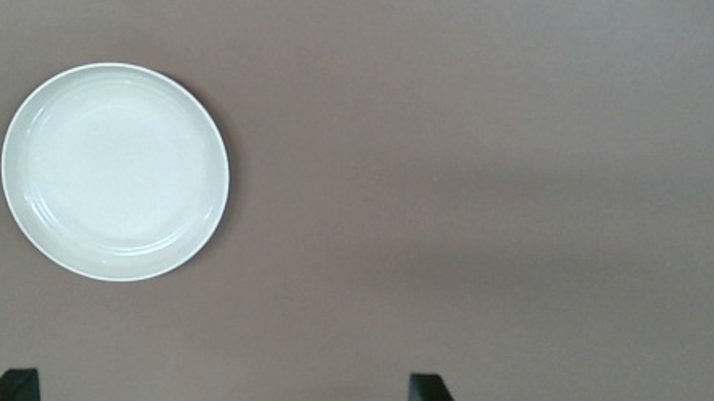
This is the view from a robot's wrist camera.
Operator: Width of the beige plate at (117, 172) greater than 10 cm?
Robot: Yes
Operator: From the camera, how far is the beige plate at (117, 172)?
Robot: 56.9 cm
